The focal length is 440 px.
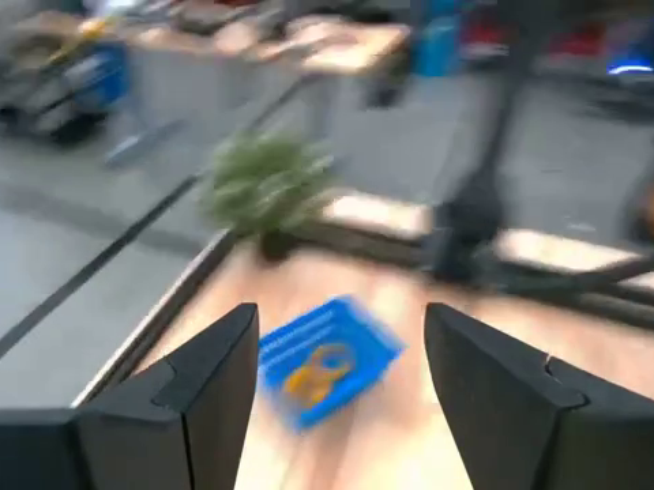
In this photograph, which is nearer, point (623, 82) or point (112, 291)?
point (112, 291)

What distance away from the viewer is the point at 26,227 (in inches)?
82.61

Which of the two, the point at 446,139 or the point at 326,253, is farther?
the point at 446,139

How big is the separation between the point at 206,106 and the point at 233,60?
61.00 inches

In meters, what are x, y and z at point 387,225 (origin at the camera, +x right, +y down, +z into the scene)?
(0.107, -0.035, 0.798)

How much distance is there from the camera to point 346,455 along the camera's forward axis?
47.8 cm

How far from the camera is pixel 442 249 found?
0.694 m

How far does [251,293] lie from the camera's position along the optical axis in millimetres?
663

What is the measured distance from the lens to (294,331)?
21.67 inches

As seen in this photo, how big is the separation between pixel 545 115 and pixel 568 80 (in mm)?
702

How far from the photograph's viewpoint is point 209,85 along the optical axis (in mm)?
3699

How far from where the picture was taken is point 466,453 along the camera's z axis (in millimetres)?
86

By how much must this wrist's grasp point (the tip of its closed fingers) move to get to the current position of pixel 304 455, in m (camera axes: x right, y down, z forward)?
(-0.029, 0.209, 0.365)

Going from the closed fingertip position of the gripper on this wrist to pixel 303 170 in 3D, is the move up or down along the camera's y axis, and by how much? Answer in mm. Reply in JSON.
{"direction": "up", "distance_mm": 123}

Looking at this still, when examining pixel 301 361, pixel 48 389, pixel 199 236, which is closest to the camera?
pixel 301 361

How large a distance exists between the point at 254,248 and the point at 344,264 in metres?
0.149

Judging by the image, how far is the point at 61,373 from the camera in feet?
4.834

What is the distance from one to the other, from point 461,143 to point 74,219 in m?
2.444

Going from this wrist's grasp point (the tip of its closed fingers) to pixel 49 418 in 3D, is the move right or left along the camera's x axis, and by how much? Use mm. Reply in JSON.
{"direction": "left", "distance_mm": 27}

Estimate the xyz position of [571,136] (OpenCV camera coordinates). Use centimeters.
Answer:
(175.9, -78.1, 326.1)

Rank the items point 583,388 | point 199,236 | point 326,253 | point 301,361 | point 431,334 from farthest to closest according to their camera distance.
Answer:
point 199,236 → point 326,253 → point 301,361 → point 431,334 → point 583,388

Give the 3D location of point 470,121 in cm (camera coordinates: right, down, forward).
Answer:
(107.3, -92.5, 337.0)

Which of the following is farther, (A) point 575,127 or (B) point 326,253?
(A) point 575,127

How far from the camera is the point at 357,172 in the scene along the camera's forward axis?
2.696m

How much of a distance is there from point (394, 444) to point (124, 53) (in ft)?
8.734

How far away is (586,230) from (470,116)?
1460mm

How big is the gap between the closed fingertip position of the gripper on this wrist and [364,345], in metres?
0.466
